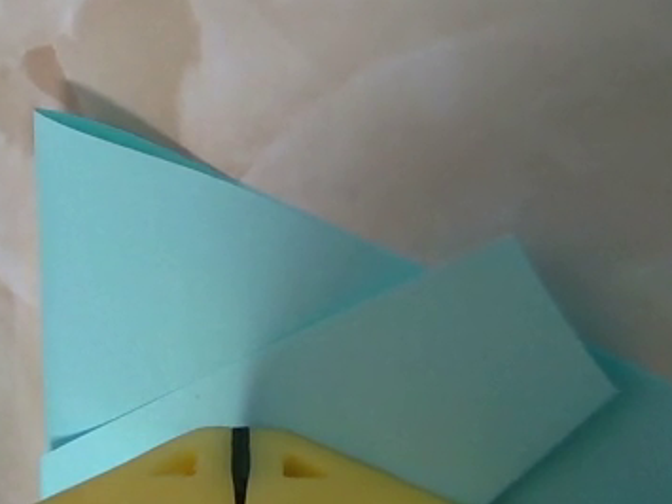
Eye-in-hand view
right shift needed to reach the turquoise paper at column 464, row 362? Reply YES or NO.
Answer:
YES
